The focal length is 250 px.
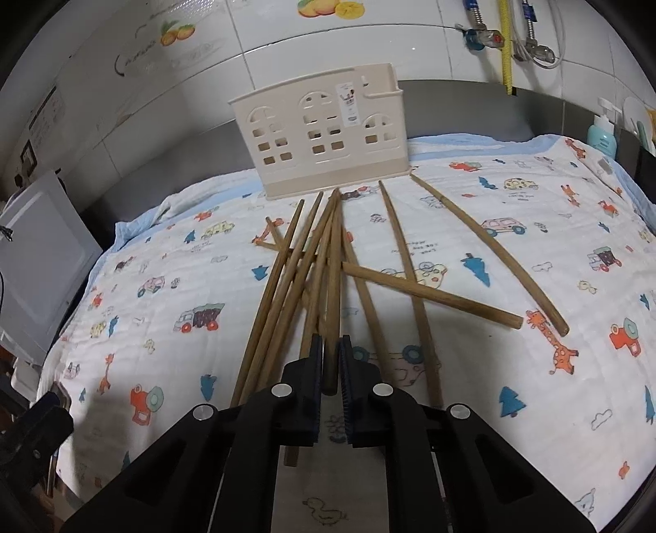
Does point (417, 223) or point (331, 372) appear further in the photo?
point (417, 223)

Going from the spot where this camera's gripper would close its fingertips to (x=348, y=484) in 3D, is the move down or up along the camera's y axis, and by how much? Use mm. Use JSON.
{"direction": "down", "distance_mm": 64}

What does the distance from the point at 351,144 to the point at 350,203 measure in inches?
2.89

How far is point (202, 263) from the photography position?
252 mm

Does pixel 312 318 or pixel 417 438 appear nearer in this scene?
pixel 417 438

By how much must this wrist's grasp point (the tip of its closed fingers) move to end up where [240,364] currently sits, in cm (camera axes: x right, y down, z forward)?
(-5.9, 2.1, 2.7)

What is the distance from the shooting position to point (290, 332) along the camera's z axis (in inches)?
6.53

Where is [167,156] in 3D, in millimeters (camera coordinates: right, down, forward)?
(-279, -213, 336)

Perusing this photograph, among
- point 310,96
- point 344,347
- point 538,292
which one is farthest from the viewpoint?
point 310,96

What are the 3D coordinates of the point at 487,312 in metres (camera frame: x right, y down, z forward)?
(0.098, 0.021, 0.131)

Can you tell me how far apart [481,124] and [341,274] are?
1.346 ft

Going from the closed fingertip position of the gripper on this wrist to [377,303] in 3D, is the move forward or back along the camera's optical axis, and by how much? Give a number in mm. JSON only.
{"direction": "forward", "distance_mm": 37}

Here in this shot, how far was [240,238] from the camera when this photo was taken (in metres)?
0.265

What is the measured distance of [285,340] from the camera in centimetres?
16.2

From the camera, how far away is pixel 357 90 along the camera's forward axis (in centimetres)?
21.0

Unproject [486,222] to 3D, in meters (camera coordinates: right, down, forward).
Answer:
(0.146, -0.052, 0.196)

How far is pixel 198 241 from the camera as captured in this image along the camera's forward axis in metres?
0.289

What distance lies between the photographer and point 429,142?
343mm

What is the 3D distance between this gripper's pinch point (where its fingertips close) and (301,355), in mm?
26

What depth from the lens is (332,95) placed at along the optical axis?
21.4 cm

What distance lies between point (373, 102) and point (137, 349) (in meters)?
0.350

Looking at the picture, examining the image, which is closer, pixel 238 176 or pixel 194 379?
pixel 194 379

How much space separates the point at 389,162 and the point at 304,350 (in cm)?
24.1

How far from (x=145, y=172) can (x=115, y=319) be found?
0.284 m

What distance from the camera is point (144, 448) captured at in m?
0.115

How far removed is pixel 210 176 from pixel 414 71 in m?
0.391

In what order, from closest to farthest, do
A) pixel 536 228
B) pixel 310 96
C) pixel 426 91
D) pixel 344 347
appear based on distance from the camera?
pixel 344 347 < pixel 536 228 < pixel 310 96 < pixel 426 91
